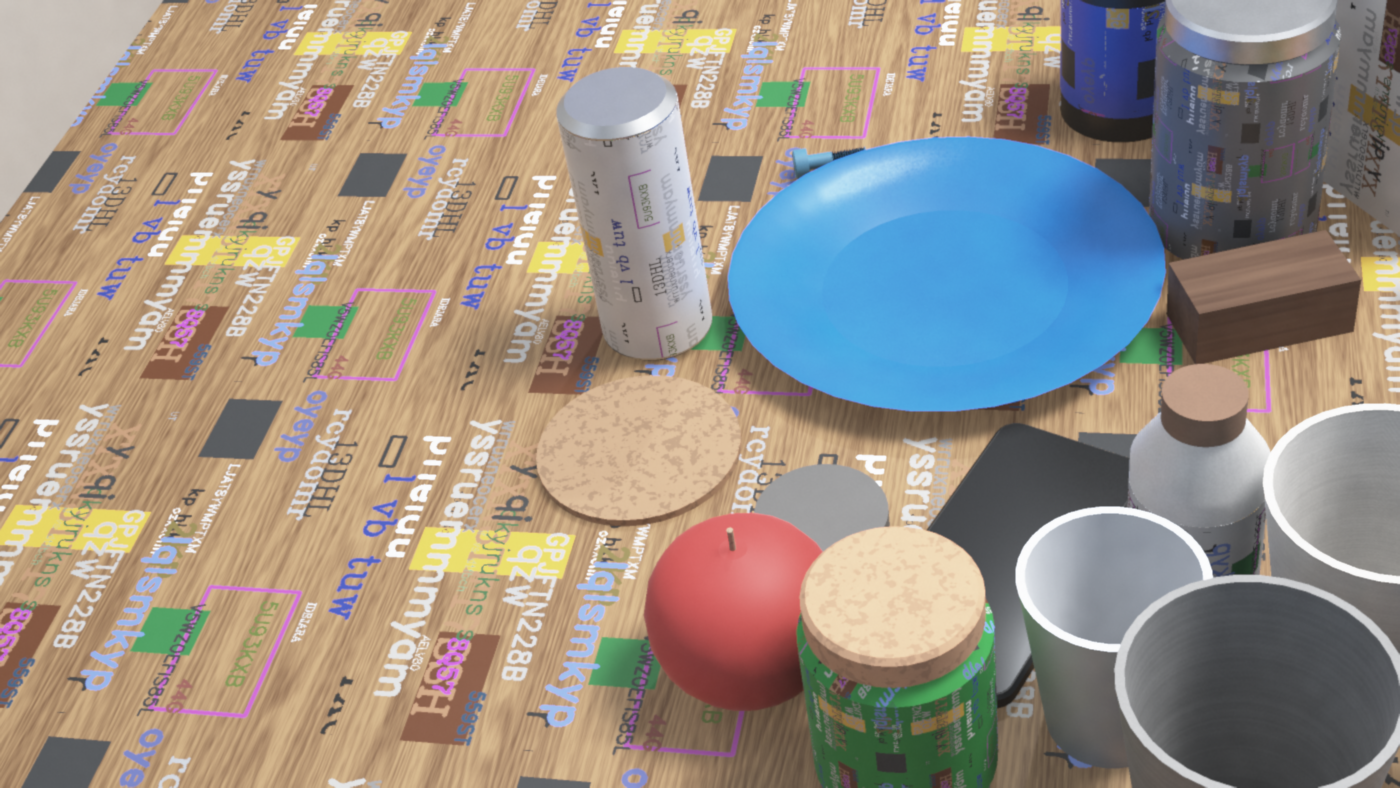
* **distant one of the jar at (898, 663), point (183, 777):** point (183, 777)
* **the can at (636, 211) z-depth (m):** 0.82
* **estimated depth of the bolt at (816, 160) (m):** 0.97
* **farther from camera (point (1116, 647) vs point (341, 182)):** point (341, 182)
* **deeper object, point (1240, 454) vs point (234, 536):** point (234, 536)
* **point (567, 513) z distance from camera (m):** 0.82
* **point (1022, 431) observed depth (m):** 0.81
